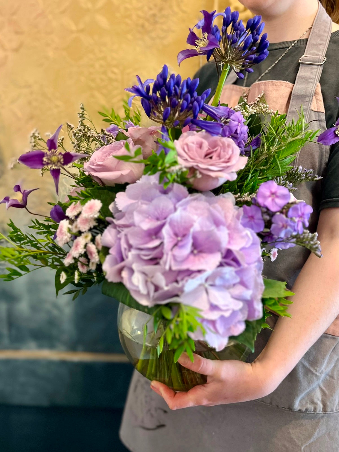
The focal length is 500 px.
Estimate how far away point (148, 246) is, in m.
0.52
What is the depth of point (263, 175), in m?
0.65
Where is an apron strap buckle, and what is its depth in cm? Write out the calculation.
Location: (313, 60)
Edges: (299, 59), (326, 60)
Size in the image = √((326 - 299)² + (60 - 59)²) = 27 px
True size ≈ 4.5 cm
Depth = focal length · true size / size in the image = 500 · 4.5 / 27 = 83.3 cm
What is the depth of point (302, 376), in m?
0.79
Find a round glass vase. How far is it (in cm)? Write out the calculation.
Location: (166, 358)
Edges: (118, 334), (244, 360)
Size in the image = √((244 - 118)² + (360 - 334)²) = 129 px
True size ≈ 17.9 cm
Depth = focal length · true size / size in the image = 500 · 17.9 / 129 = 69.4 cm
